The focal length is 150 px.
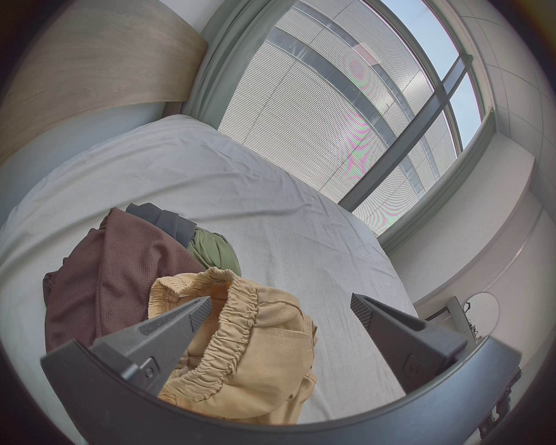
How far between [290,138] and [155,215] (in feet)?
3.561

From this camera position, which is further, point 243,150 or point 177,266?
point 243,150

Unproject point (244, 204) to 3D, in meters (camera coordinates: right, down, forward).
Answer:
(-0.107, -0.058, 0.470)

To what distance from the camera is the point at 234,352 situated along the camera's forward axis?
8.4cm

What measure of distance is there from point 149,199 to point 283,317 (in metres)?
0.356

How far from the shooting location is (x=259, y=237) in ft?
1.347

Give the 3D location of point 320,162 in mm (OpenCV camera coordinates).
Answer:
(363, -512, 1190)

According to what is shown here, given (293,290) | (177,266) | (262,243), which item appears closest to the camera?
(177,266)

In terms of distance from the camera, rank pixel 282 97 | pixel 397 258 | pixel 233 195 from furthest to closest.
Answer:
1. pixel 397 258
2. pixel 282 97
3. pixel 233 195

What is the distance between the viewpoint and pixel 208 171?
47.7 centimetres

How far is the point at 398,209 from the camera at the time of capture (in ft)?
4.863

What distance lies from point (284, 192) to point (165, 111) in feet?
2.821

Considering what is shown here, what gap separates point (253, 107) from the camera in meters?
0.872

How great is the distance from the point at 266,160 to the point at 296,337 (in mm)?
995

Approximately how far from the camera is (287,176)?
0.973 m

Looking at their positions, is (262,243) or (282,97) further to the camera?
(282,97)

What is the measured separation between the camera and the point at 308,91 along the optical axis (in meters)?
0.830

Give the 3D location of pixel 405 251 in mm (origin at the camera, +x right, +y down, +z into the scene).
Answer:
(1688, 383, 1595)

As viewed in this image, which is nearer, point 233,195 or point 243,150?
point 233,195

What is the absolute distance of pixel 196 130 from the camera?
656 millimetres

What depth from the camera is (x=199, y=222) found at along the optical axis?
12.61 inches

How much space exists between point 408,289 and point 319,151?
1.917 meters

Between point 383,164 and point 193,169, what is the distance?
1503 millimetres
